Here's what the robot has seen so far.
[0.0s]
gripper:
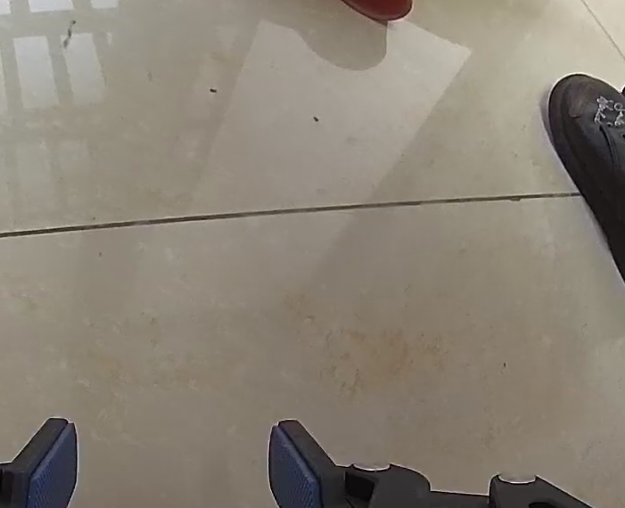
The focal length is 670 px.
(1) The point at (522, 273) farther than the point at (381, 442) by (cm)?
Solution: 7.9 centimetres
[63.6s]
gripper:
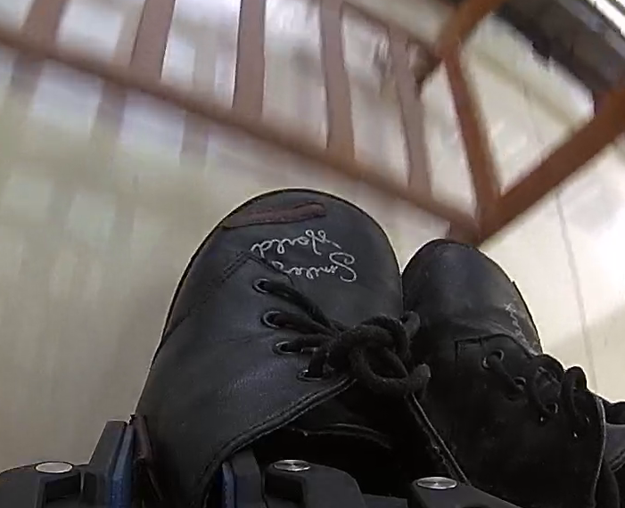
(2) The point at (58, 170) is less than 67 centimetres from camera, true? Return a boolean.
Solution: true
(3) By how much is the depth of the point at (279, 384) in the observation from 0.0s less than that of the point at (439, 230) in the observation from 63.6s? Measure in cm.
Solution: 28.6 centimetres
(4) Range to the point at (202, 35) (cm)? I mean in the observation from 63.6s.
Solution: 50.7 centimetres
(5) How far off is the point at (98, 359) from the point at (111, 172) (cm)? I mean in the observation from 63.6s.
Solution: 12.5 centimetres
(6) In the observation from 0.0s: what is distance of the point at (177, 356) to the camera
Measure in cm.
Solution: 25.1 centimetres
